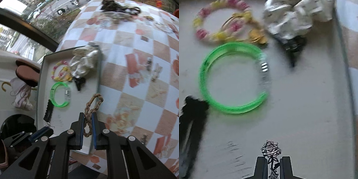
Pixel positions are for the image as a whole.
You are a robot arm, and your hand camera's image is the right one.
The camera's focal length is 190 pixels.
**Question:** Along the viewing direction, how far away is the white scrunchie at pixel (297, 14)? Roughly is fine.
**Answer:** 22 centimeters

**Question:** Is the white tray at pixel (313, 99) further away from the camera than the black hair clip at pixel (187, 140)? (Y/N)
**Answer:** Y

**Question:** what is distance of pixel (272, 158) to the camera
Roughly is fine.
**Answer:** 12 centimeters

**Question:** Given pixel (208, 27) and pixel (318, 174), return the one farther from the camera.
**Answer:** Pixel (208, 27)

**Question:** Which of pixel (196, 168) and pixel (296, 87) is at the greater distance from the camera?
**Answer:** Pixel (296, 87)

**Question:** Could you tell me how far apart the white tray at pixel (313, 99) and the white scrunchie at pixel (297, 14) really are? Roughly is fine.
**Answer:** 10 centimeters

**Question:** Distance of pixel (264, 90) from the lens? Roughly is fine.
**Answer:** 20 centimeters

